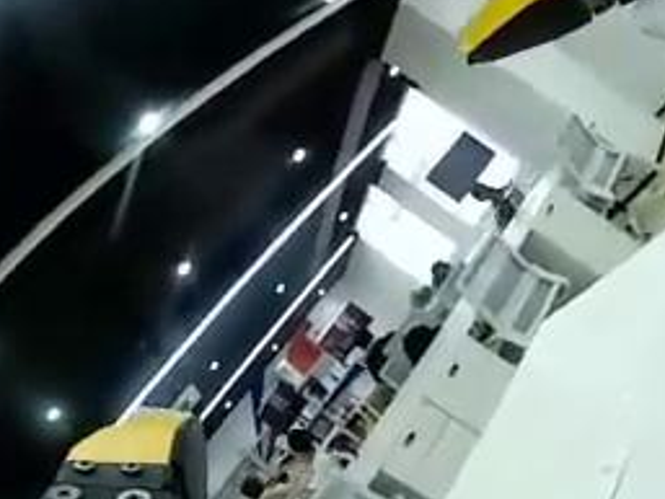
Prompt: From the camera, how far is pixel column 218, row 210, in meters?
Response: 4.778 meters

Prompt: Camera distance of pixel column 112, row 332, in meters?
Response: 4.480 meters

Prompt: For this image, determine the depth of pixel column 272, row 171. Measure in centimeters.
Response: 507.1 centimeters

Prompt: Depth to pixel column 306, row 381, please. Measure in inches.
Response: 218.2 inches

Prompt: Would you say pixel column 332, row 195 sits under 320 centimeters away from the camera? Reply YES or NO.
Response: NO

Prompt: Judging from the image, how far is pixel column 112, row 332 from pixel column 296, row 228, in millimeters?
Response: 2167 millimeters

